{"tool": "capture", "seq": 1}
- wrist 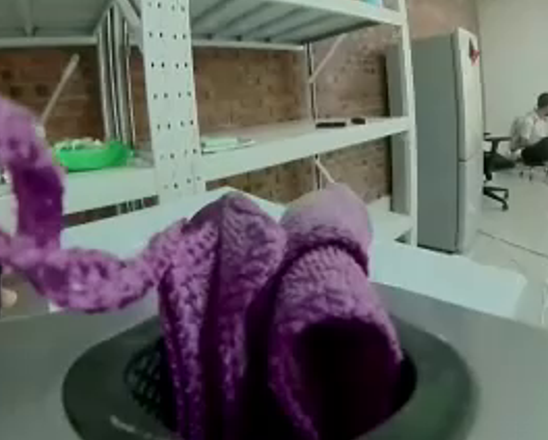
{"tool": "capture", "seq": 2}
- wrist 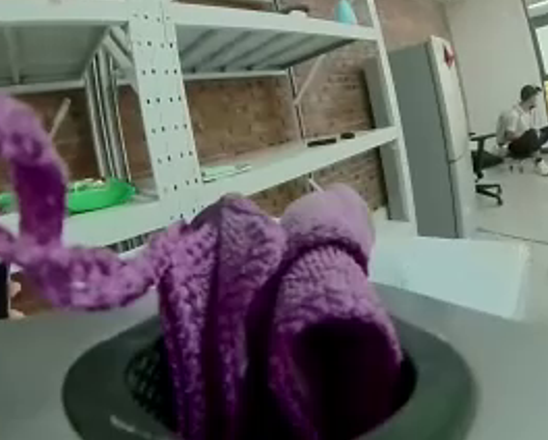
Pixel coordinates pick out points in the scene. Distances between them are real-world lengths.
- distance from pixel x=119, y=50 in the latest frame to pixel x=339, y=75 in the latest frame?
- 5.5 ft.
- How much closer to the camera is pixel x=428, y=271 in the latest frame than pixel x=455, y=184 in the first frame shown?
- 5.4 ft.
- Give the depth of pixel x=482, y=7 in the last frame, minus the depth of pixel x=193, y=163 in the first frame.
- 8.1 ft.
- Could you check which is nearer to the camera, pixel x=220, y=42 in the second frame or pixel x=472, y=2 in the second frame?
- Pixel x=220, y=42 in the second frame.
